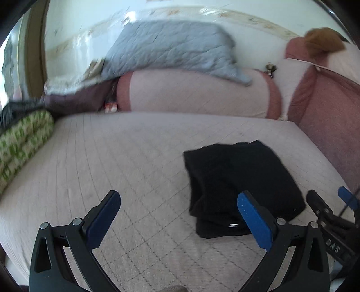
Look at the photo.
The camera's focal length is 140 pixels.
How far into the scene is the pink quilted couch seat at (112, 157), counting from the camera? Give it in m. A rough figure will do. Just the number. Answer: 0.32
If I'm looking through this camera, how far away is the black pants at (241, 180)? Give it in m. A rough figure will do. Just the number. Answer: 0.20
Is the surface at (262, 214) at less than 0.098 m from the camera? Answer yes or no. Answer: yes
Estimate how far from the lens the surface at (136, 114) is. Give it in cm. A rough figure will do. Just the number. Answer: 54
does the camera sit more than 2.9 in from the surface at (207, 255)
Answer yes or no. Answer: yes
